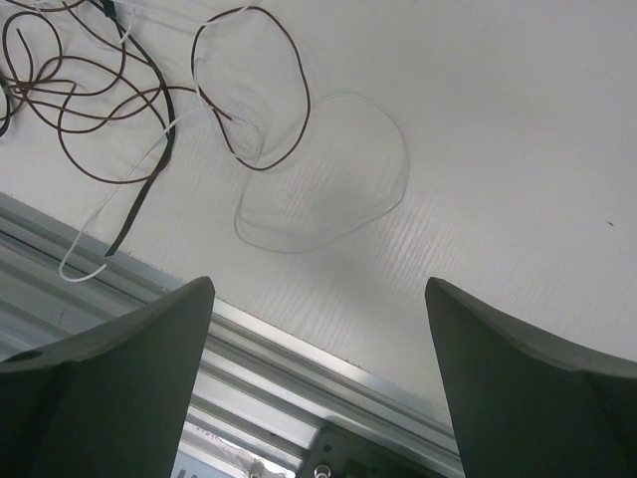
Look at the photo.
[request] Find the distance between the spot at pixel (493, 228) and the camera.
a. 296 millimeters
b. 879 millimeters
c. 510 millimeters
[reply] a. 296 millimeters
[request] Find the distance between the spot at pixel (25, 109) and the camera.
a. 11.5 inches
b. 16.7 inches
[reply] a. 11.5 inches
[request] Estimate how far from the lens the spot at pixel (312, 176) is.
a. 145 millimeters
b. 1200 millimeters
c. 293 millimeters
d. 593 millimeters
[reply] c. 293 millimeters
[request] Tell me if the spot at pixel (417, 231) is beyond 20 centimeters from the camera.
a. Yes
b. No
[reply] a. Yes
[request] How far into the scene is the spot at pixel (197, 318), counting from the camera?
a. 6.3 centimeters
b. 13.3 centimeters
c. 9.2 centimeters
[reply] b. 13.3 centimeters
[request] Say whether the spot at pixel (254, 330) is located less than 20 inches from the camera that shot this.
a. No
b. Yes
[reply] b. Yes
